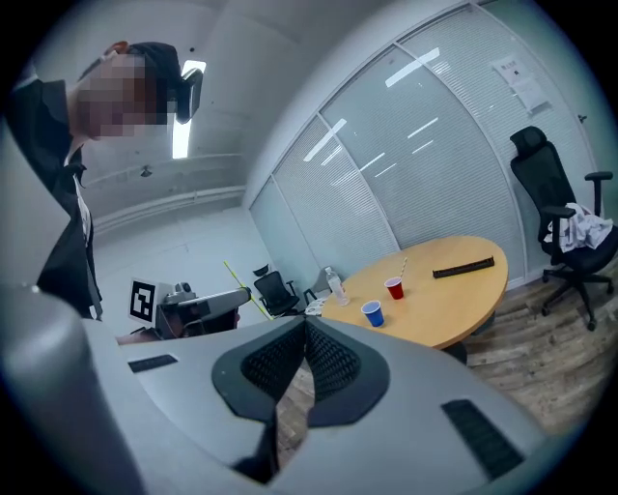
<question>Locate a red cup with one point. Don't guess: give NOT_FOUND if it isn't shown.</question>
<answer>(394, 287)</answer>
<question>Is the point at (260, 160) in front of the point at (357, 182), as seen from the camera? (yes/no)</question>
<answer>No.</answer>
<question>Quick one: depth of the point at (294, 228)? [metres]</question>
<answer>About 2.16 m.</answer>
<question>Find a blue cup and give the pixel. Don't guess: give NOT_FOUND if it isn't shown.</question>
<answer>(372, 314)</answer>
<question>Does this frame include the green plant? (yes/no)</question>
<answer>No.</answer>
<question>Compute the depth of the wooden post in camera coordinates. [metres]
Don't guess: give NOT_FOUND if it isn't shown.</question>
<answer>NOT_FOUND</answer>
